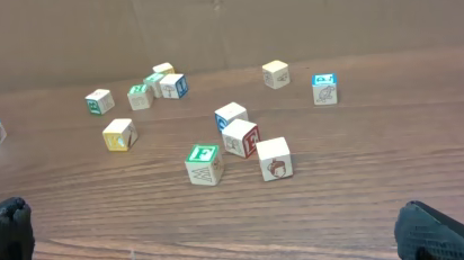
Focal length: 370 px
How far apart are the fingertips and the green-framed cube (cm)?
28.8

